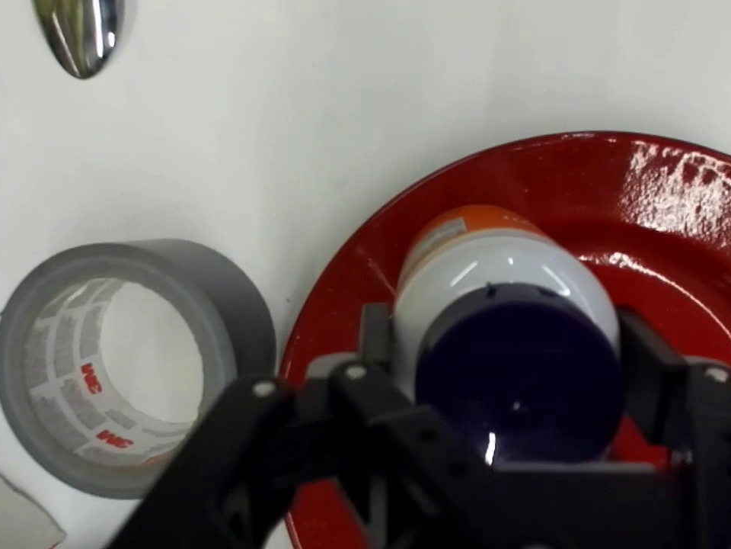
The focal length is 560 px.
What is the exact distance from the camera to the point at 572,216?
0.228 m

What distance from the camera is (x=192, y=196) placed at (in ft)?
0.892

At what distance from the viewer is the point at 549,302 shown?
138mm

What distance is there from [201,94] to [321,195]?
7.3 centimetres

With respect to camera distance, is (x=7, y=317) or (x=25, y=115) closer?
(x=7, y=317)

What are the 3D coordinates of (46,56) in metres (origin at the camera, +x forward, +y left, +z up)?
(0.277, 0.152, 0.104)

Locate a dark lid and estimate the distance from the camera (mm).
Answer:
[519,374], 137 mm

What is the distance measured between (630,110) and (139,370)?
0.259 meters

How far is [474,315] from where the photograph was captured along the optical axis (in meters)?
0.137

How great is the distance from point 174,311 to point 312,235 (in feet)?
0.256

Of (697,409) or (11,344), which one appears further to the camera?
(11,344)

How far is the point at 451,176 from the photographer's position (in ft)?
0.757

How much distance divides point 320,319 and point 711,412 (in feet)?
0.557

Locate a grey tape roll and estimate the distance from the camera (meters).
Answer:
(241, 320), 0.248 meters

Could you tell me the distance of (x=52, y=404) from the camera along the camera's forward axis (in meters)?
0.250

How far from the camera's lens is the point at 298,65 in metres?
0.256

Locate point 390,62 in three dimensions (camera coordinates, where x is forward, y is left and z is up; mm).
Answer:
(248, -11, 94)

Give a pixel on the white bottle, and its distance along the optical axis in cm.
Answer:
(519, 264), 15.3 cm

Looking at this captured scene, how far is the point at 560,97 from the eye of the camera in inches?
9.34

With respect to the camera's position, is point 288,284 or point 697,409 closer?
point 697,409

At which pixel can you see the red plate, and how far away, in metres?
(519,176), 0.227 metres

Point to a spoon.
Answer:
(81,39)
